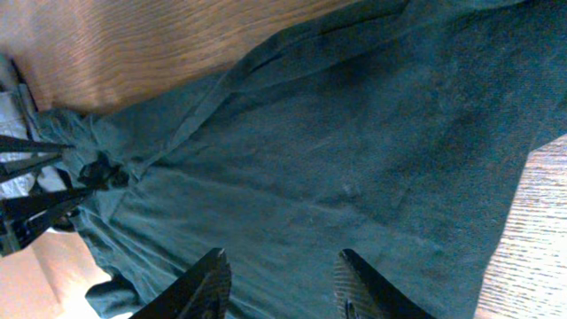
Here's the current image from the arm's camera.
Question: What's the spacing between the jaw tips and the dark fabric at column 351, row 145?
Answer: 8.3 centimetres.

